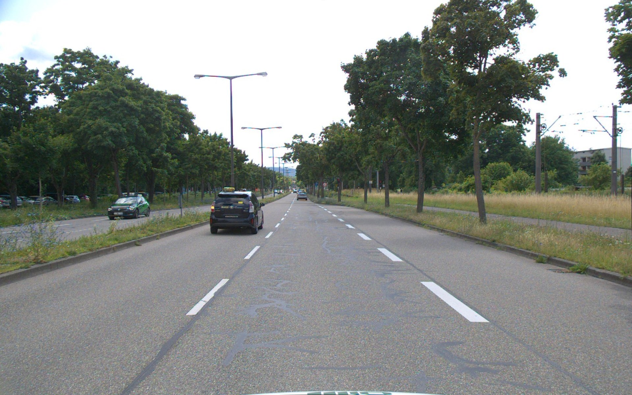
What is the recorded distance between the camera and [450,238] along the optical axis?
1900cm

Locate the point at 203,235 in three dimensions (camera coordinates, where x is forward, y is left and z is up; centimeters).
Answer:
(1902, 422, -142)

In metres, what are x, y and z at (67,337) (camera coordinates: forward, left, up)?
(5.71, 2.72, -1.47)

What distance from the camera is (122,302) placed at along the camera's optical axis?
7509mm

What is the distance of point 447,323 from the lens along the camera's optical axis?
6425 millimetres

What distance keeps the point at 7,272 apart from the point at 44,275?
780 mm

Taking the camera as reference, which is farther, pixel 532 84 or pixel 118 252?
pixel 532 84

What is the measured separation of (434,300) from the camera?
7955mm

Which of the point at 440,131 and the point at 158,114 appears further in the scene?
the point at 158,114

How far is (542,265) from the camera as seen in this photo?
11.8 metres

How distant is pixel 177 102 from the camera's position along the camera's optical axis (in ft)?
232

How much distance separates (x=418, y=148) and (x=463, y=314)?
27164 millimetres

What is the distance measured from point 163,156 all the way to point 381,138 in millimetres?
24517

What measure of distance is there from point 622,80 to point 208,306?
9026 mm

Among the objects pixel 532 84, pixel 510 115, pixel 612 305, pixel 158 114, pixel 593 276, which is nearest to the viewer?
pixel 612 305

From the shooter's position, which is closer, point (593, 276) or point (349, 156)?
point (593, 276)

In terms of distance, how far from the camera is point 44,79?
4814 centimetres

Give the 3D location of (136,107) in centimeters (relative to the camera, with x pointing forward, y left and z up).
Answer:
(4491, 1558, 699)

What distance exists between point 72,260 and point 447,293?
7610 millimetres

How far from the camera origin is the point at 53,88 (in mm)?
47951

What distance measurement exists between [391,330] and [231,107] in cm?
3673

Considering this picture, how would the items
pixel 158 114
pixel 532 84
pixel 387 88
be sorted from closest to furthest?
pixel 532 84
pixel 387 88
pixel 158 114

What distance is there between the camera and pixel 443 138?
104 feet
